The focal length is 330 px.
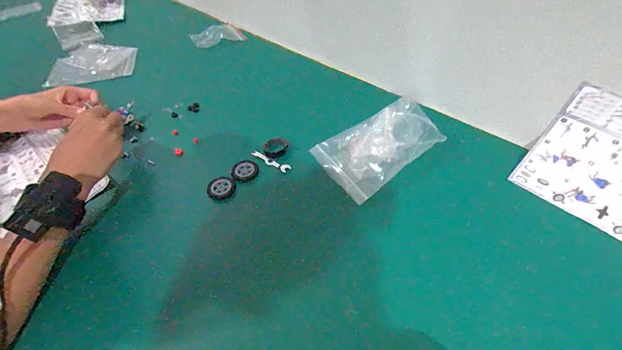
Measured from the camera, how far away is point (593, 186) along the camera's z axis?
401 millimetres

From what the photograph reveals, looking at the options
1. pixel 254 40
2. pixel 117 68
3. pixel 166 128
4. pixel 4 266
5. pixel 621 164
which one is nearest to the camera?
pixel 4 266

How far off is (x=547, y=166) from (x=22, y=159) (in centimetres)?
74.3

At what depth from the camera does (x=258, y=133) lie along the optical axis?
25.15 inches

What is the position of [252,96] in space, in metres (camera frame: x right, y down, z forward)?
(-0.122, -0.164, 0.683)

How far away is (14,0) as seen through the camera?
1.109 m

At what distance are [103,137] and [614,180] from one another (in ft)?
2.086

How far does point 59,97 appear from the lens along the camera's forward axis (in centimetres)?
51.9

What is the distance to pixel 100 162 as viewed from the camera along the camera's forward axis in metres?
0.417

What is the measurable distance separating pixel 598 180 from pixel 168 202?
593 mm

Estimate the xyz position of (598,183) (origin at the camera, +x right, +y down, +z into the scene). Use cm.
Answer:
(35.2, 1.1, 40.1)

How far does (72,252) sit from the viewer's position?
37.5 centimetres

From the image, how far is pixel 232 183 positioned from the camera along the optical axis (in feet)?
1.463

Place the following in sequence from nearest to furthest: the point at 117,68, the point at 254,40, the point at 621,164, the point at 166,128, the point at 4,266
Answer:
the point at 4,266 → the point at 621,164 → the point at 166,128 → the point at 117,68 → the point at 254,40

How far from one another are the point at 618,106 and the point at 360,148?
0.971ft

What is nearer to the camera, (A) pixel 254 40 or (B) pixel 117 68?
(B) pixel 117 68

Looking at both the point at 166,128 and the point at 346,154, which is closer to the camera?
the point at 346,154

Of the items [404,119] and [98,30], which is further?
[98,30]

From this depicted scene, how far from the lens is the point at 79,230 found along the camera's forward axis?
38.7cm

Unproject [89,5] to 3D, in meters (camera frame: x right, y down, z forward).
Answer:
(-0.587, -0.450, 0.869)

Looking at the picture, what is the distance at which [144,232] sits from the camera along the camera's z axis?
0.477 m

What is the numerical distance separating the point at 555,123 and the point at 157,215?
57.6cm
